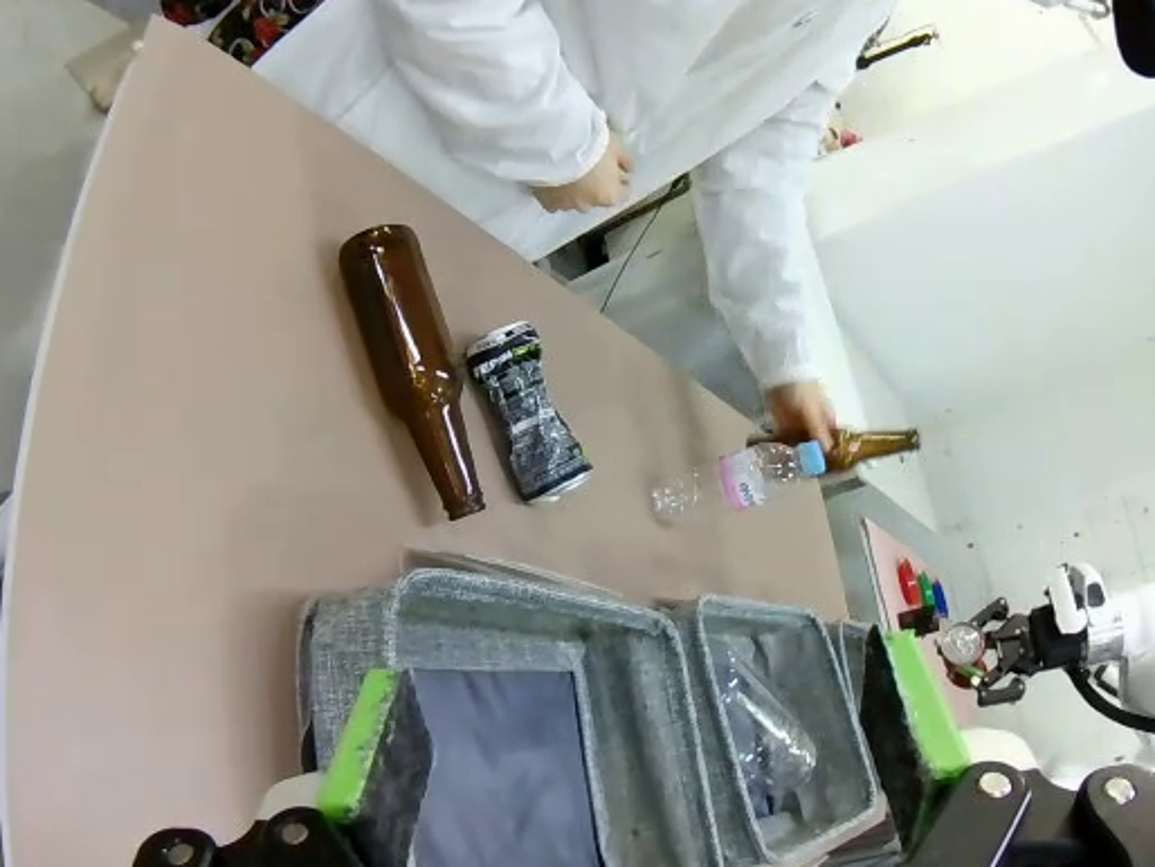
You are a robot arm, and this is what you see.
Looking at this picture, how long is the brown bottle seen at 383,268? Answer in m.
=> End to end, the brown bottle seen at 383,268 spans about 0.192 metres.
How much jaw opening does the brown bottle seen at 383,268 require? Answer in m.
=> Side to side, the width of the brown bottle seen at 383,268 is about 0.050 metres.
